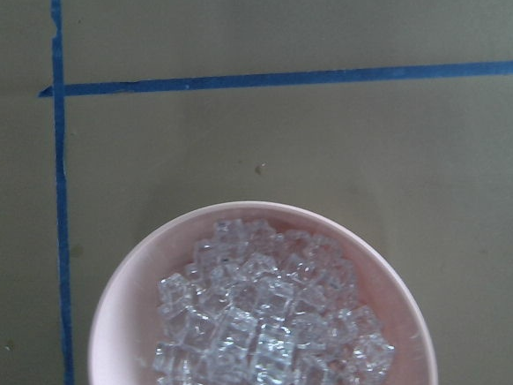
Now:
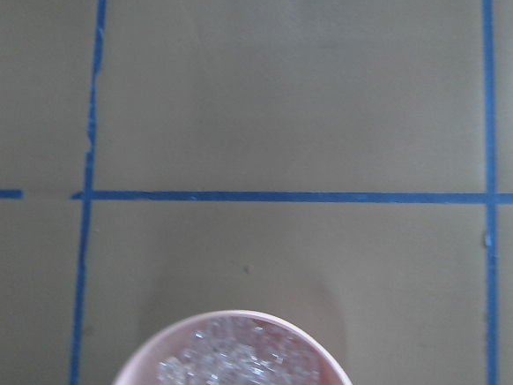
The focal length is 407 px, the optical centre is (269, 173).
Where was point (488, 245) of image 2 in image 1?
out of view
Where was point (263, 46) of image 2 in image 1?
out of view
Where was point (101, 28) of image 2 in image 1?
out of view
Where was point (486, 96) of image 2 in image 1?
out of view
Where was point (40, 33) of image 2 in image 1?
out of view
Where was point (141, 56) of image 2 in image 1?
out of view
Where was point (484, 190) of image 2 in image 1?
out of view
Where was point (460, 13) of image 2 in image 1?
out of view
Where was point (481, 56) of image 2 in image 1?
out of view
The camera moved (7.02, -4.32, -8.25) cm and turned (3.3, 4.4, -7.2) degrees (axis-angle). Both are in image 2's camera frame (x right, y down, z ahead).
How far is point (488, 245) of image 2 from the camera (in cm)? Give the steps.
In image 1: out of view, so can't triangulate
Depth: about 40.2 cm
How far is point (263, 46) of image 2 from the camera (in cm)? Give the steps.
In image 1: out of view, so can't triangulate
Depth: about 41.9 cm
